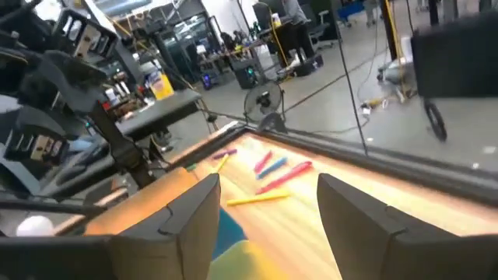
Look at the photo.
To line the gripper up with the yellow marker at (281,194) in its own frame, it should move 0.058 m right and 0.216 m down.
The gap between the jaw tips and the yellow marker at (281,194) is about 0.402 m.
